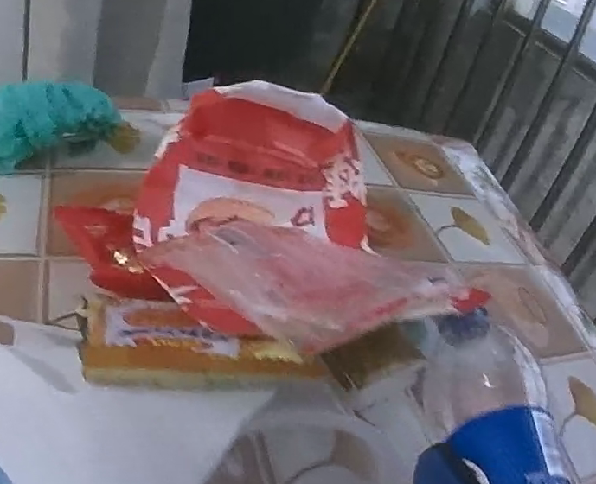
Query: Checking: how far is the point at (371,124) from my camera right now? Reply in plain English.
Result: The camera's distance to the point at (371,124) comes out to 56.9 centimetres.
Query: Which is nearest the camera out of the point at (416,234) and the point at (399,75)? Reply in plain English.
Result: Of the point at (416,234) and the point at (399,75), the shallower in depth is the point at (416,234).
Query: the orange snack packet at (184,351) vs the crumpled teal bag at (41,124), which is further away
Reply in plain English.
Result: Out of the orange snack packet at (184,351) and the crumpled teal bag at (41,124), the one further from the camera is the crumpled teal bag.
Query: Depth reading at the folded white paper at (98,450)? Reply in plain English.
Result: Relative to the camera, the folded white paper at (98,450) sits at a depth of 14.7 centimetres.
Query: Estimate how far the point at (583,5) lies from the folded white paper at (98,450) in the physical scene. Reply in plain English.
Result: Going straight from the folded white paper at (98,450) to the point at (583,5) covers 135.3 centimetres.
